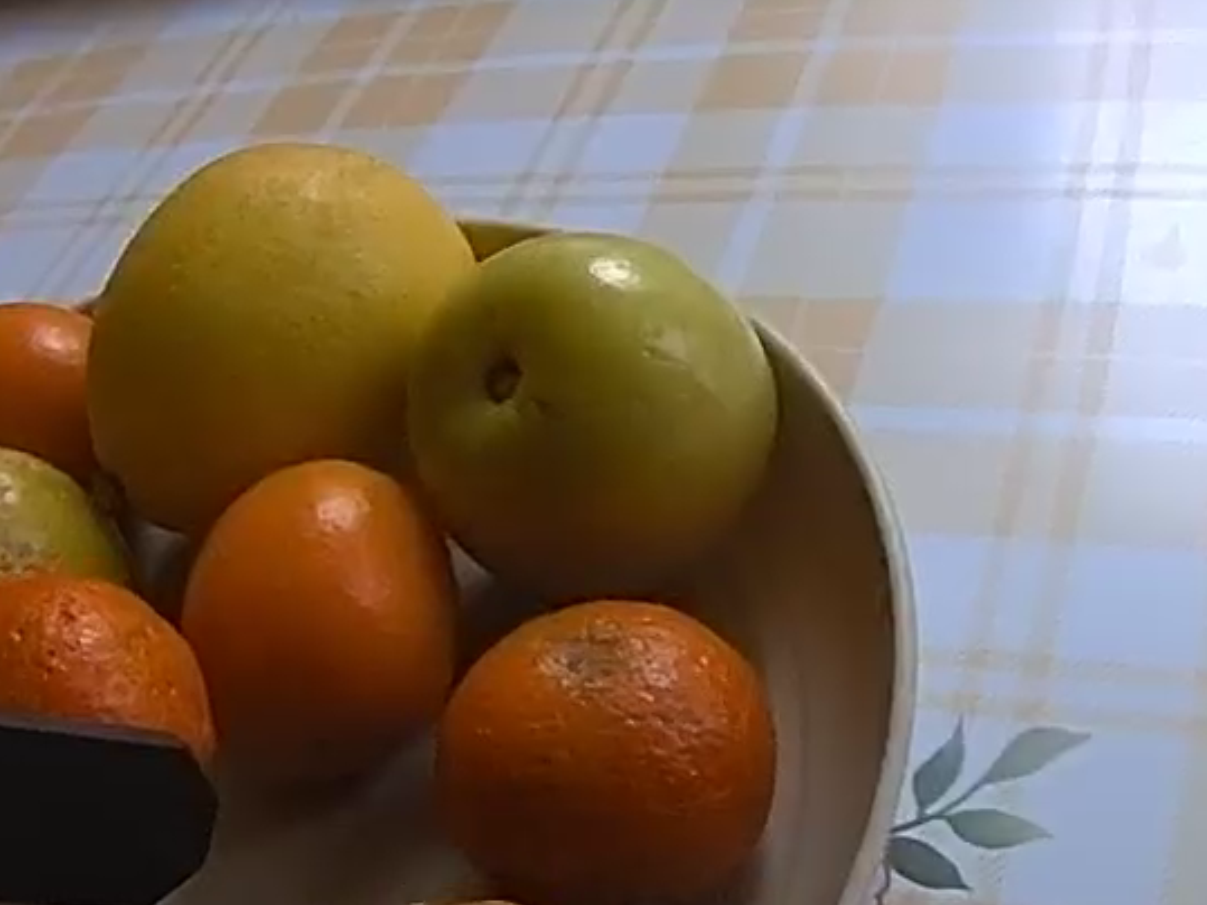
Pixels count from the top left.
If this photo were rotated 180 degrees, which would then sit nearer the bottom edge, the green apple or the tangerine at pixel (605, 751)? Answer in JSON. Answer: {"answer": "the green apple"}
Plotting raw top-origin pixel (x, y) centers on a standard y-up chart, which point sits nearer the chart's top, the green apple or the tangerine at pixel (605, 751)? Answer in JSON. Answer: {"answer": "the tangerine"}
